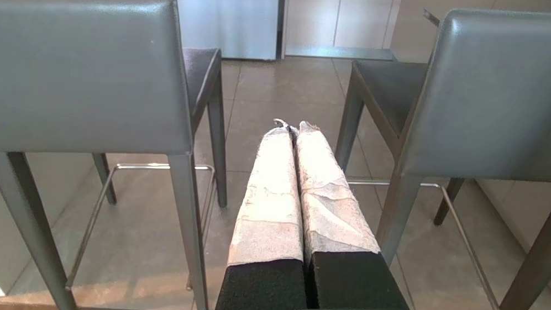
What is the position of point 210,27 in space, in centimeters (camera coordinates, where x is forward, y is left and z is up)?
(219.5, 40.3, 79.5)

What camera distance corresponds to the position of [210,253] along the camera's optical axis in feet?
3.57

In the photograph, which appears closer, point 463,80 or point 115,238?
point 463,80

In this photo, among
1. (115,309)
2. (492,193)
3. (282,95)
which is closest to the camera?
(115,309)

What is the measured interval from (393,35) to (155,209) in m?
1.82

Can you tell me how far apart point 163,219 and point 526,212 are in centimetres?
112.3

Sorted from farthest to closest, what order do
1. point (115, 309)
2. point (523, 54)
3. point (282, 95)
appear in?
point (282, 95) > point (115, 309) > point (523, 54)

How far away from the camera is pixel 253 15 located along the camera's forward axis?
7.006 ft

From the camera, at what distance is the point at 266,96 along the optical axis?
78.06 inches

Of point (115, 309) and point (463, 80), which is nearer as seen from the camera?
point (463, 80)

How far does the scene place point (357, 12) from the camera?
2171 millimetres

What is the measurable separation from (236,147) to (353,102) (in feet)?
2.45

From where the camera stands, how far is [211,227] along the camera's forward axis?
1171 millimetres

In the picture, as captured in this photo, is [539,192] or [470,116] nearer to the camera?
[470,116]

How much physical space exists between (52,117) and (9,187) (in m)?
0.20

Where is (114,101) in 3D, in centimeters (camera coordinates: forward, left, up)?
(53.3, 24.6, 8.2)

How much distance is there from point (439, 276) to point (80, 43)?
1089mm

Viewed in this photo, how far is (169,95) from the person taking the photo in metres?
0.53

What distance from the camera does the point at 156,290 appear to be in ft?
3.16

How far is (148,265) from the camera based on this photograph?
1.03m

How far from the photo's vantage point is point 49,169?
1078 mm

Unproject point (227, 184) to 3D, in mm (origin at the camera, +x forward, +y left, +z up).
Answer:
(1364, 183, -112)

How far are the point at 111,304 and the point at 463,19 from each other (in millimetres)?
999
